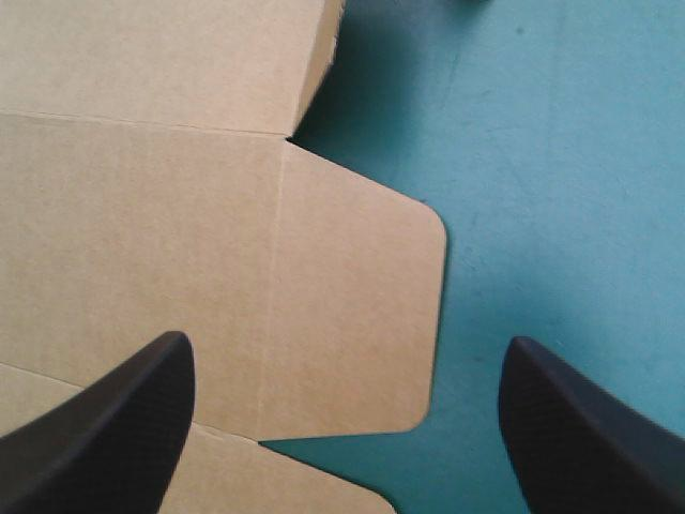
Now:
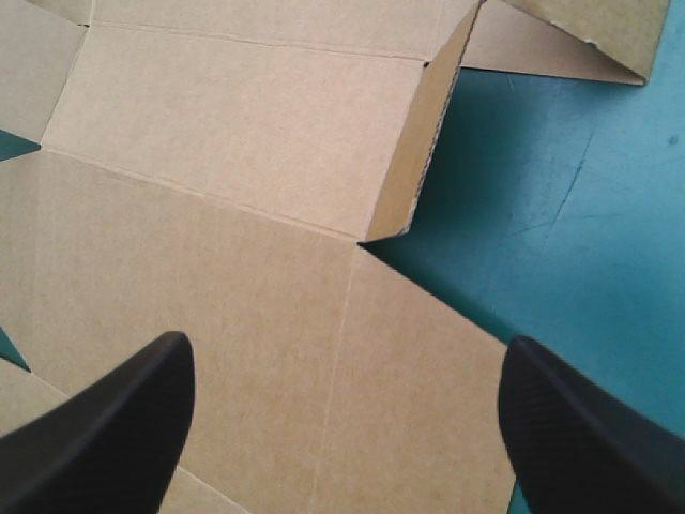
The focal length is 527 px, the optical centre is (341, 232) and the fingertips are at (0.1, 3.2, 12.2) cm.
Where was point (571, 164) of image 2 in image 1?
[449, 59]
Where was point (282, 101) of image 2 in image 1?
[203, 36]
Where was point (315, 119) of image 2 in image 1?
[236, 47]
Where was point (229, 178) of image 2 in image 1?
[158, 105]
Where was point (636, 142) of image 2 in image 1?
[494, 36]
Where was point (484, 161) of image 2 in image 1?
[383, 65]
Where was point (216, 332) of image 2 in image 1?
[155, 252]
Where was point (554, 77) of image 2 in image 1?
out of view
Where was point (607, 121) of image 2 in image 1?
[472, 23]
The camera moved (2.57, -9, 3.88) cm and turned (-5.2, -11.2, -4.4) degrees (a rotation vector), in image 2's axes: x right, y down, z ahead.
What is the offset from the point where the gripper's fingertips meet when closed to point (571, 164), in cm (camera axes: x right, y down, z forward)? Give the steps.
Same point in image 1: (449, 59)
Lens distortion: small
Corrected for the turn = (449, 59) rotated by (5.2, 11.2, 4.4) degrees = (585, 5)
Parallax in y = 5 - 164 = -159 px
Pixels from centre = 5 - 232 = -227 px
Depth = (focal length × move down - pixels from centre × move ahead) / parallax = (527 × (-9) - (-227) × 3.88) / (-159) = (-4743 - (-880.76)) / (-159) = -3862.24 / (-159) = 24.3 cm
Right of the camera = (x - centre x) × depth / focal length = (571 - 341) × 24.3 / 527 = 10.6 cm
Down from the camera = (y - centre y) × depth / focal length = (164 - 232) × 24.3 / 527 = -3.1 cm
Offset = (right, down, depth) - fingertips = (10.6, -3.1, 24.3) - (0.1, 3.2, 12.2) = (10.5, -6.3, 12.1) cm
Between the fingers? no
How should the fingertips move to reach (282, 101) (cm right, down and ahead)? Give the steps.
Same point in image 1: (203, 36)
Lens distortion: small
Corrected for the turn = (203, 36) rotated by (5.2, 11.2, 4.4) degrees = (323, -20)
Parallax in y = -20 - 101 = -121 px
Pixels from centre = -20 - 232 = -252 px
Depth = (focal length × move down - pixels from centre × move ahead) / parallax = (527 × (-9) - (-252) × 3.88) / (-121) = (-4743 - (-977.76)) / (-121) = -3765.24 / (-121) = 31.1 cm
Right of the camera = (x - centre x) × depth / focal length = (282 - 341) × 31.1 / 527 = -3.5 cm
Down from the camera = (y - centre y) × depth / focal length = (101 - 232) × 31.1 / 527 = -7.7 cm
Offset = (right, down, depth) - fingertips = (-3.5, -7.7, 31.1) - (0.1, 3.2, 12.2) = (-3.6, -10.9, 18.9) cm
Between the fingers? no
